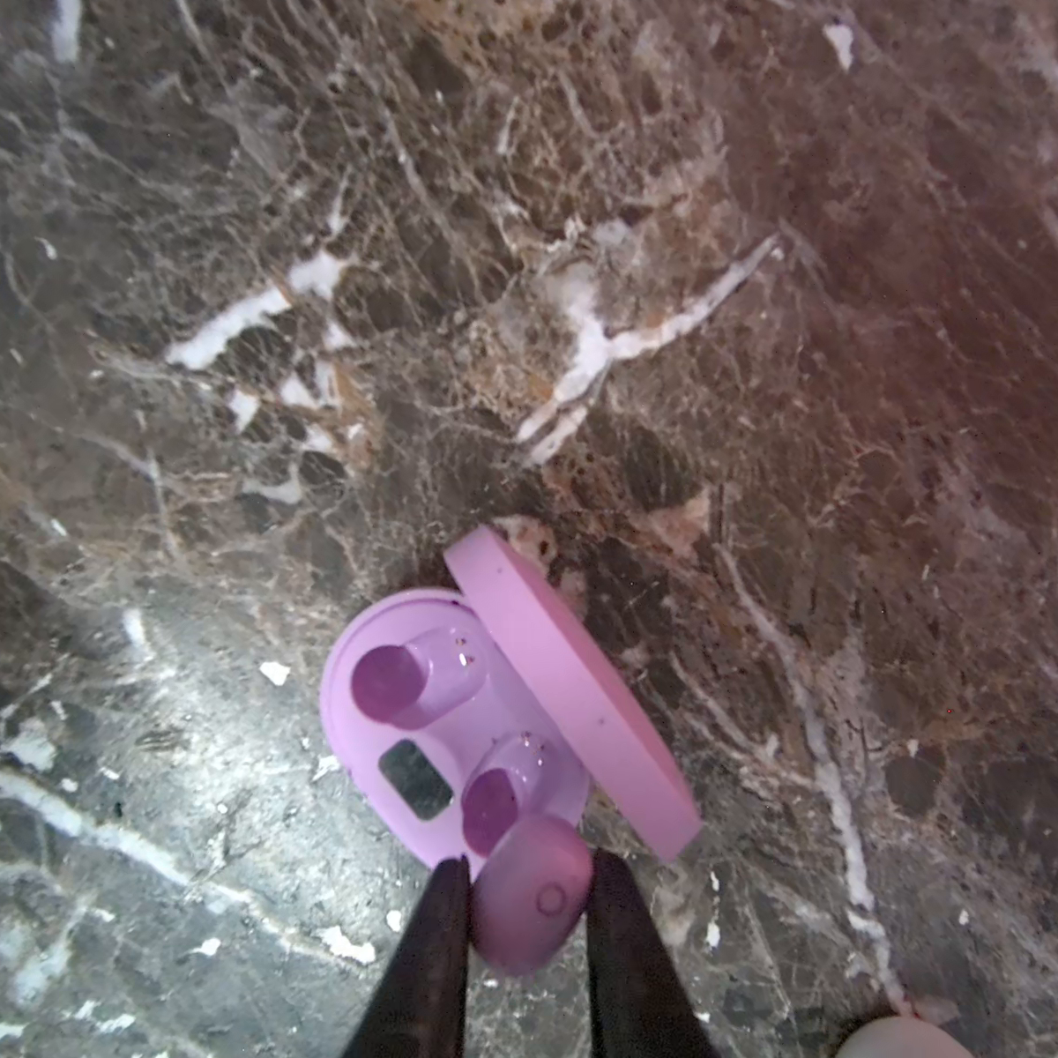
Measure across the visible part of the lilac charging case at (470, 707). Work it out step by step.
True size ≈ 5.6 cm
Edge pixels: (388, 597), (591, 870)
Size in the image = sqrt((591 - 388)^2 + (870 - 597)^2) = 340 px
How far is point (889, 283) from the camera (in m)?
0.134
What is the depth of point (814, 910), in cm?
14.7
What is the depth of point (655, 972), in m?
0.068
